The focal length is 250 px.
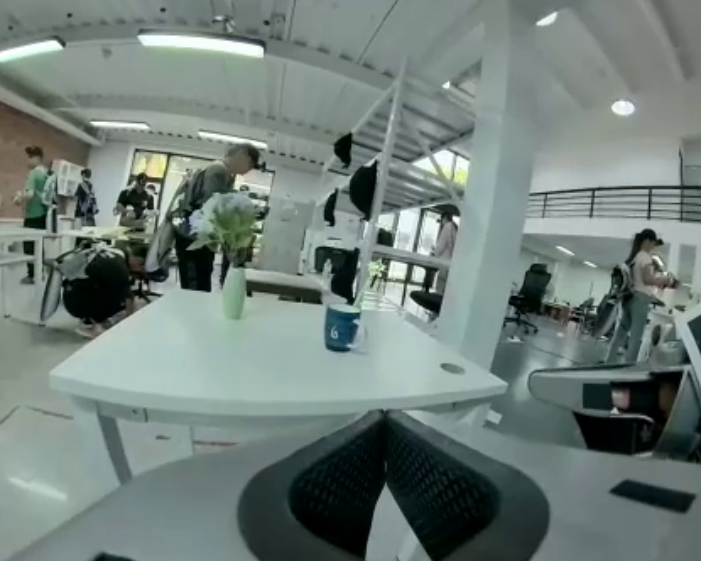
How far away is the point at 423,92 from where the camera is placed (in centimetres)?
121.1

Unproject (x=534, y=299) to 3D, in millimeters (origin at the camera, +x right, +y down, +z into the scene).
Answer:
(3114, 321, 3675)

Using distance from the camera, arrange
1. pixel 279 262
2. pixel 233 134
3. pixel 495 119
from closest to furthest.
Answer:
pixel 495 119 < pixel 233 134 < pixel 279 262

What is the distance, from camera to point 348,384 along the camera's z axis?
0.442 meters

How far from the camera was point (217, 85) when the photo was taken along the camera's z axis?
3265mm

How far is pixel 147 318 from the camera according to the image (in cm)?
54.5

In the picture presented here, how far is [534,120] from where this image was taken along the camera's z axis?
108.2cm

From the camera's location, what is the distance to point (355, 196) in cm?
118.3

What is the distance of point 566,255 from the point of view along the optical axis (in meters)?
5.108

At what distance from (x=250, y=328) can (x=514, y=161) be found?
1379 mm

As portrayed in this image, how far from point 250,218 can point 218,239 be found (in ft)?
0.327

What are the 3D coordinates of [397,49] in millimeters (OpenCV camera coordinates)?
(421, -2410, 2110)

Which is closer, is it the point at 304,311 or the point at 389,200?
the point at 304,311

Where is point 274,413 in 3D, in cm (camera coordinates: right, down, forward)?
(-12.0, 20.1, 36.1)

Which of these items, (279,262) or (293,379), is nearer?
(293,379)

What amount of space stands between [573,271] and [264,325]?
7210mm

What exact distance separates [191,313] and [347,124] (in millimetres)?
4640

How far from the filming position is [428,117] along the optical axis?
1474mm

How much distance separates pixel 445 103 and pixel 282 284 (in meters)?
1.654

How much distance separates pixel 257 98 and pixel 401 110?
12.387 ft

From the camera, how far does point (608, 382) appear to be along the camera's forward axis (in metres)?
0.120

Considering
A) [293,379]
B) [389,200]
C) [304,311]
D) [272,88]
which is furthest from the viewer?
[272,88]

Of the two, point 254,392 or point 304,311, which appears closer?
point 254,392
